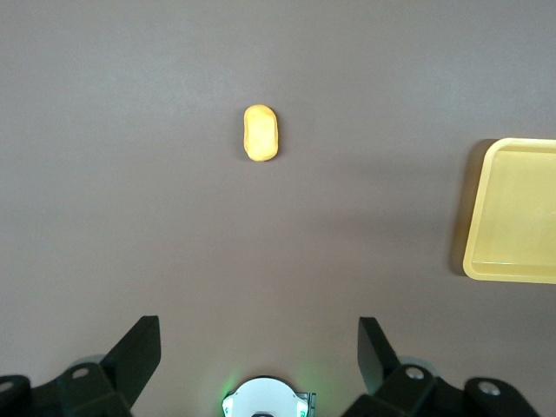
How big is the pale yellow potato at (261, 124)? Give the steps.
Physical size ≈ 9.0 cm
Endpoints: (261, 104), (261, 161)
Size in pixels = 161 - 104 = 57 px
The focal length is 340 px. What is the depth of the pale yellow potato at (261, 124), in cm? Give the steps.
Distance = focal length × physical size / size in pixels = 340 × 9.0 / 57 = 53.7 cm
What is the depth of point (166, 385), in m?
0.743
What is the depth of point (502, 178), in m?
0.593
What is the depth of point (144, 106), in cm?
58.4
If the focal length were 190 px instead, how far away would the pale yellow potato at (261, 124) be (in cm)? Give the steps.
Distance = focal length × physical size / size in pixels = 190 × 9.0 / 57 = 30.0 cm
